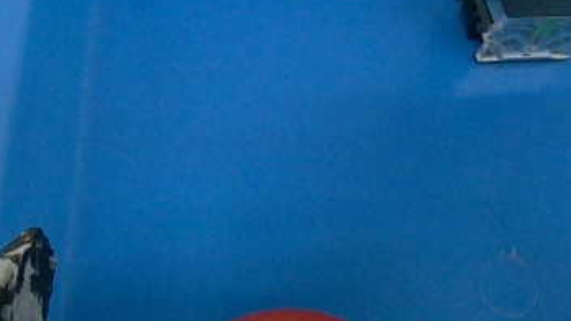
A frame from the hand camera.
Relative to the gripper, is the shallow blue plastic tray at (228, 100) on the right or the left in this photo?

left

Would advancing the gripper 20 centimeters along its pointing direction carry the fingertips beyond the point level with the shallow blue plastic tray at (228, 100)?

yes

